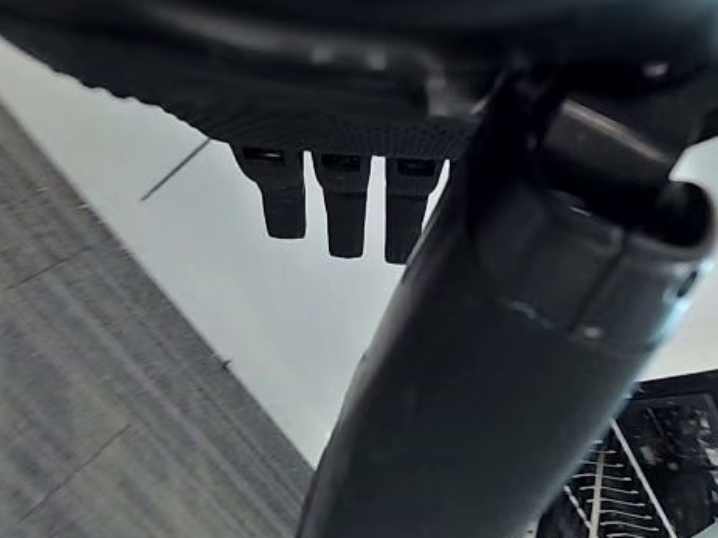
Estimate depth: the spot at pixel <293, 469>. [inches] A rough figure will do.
32 in.
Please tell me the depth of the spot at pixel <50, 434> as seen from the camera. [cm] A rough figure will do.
62 cm.
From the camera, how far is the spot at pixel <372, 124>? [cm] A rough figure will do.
7 cm.
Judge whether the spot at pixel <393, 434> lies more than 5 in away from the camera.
No.
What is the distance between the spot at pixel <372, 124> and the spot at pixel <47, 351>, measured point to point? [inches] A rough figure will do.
28 in.
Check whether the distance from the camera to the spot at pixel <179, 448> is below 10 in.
No.
